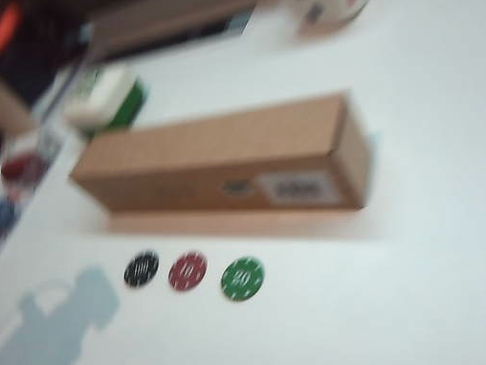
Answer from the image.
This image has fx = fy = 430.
[request] How long would a straight line from the black chip located at (142, 269) to the box located at (298, 154) be, in centimetres? Number only.
[reply] 19.5
[request] Quick check: the red chip located at (187, 271) wider than 6 cm?
[reply] no
[request] Estimate the camera's range to the black chip located at (142, 269). I need it in centimetres. Number only.
[reply] 40.9
